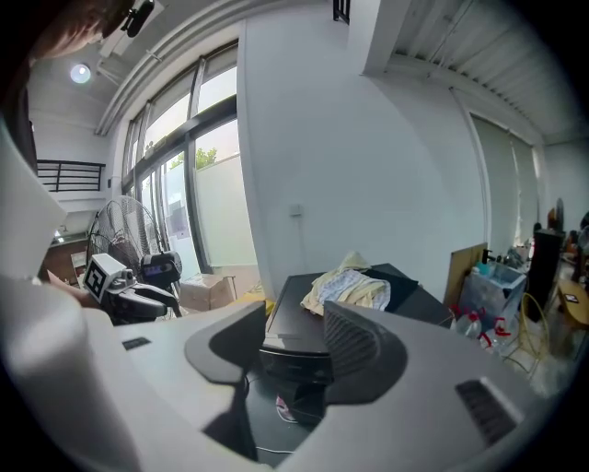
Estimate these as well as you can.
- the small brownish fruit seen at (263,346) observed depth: No small brownish fruit in view
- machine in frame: Yes
